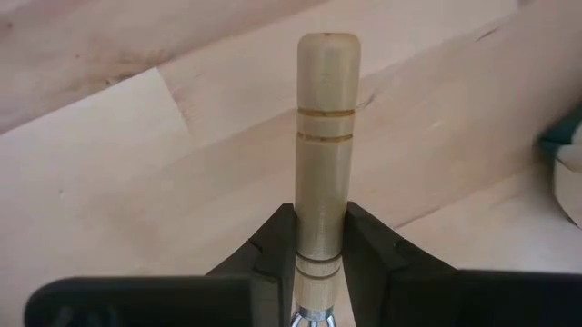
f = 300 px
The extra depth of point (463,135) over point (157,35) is 3.2 cm.
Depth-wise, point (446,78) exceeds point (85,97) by 2.2 cm.
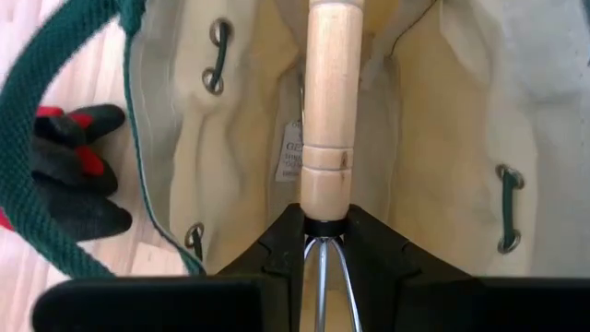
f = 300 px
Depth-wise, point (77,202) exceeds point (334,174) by 8.3 cm.
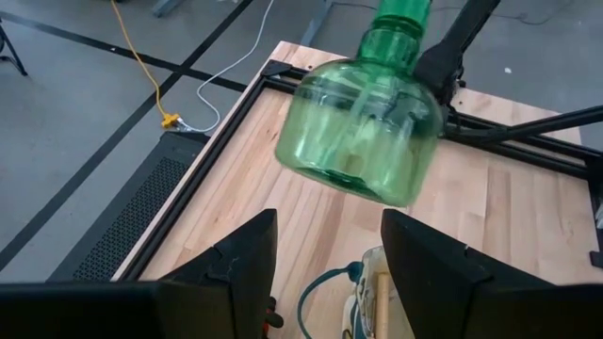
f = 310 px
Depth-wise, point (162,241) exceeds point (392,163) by 38.1 cm.
